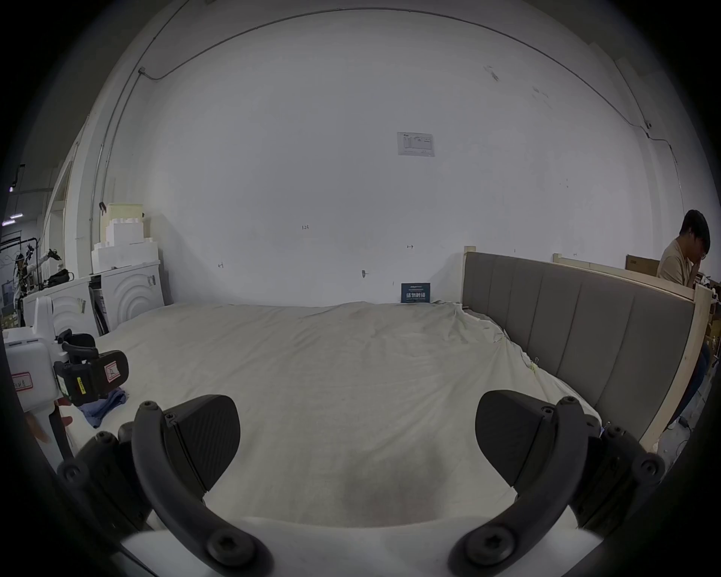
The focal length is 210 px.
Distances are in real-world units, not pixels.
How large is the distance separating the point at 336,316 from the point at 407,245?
0.562m

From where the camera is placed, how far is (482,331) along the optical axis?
0.701 meters

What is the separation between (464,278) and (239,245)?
1.372 meters

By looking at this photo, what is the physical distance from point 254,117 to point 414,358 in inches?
65.69

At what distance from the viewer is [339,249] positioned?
1.197m

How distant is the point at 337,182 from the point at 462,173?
74.9 cm

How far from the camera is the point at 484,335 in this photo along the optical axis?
0.671 meters

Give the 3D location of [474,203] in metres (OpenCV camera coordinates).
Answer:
(0.684, -0.520, 1.107)

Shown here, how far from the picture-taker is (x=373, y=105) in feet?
3.262

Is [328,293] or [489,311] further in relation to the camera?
[328,293]

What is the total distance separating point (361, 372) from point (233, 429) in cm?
51.2

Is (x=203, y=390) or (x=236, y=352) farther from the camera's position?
(x=236, y=352)

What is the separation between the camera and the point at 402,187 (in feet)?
3.643

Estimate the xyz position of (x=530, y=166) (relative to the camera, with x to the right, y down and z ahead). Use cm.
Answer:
(118.9, -85.4, 101.3)

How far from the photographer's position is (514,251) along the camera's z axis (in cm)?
115.4

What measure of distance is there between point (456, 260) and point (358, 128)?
0.989m

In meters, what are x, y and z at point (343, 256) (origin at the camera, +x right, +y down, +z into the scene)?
(-0.099, -0.189, 1.204)

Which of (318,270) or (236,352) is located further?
(318,270)

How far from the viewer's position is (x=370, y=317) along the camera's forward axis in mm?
965

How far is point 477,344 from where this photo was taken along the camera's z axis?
62.6cm

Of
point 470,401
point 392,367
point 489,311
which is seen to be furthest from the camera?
point 489,311

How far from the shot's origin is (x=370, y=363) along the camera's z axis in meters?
0.593

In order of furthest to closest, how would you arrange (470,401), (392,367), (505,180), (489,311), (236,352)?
(505,180) → (489,311) → (236,352) → (392,367) → (470,401)
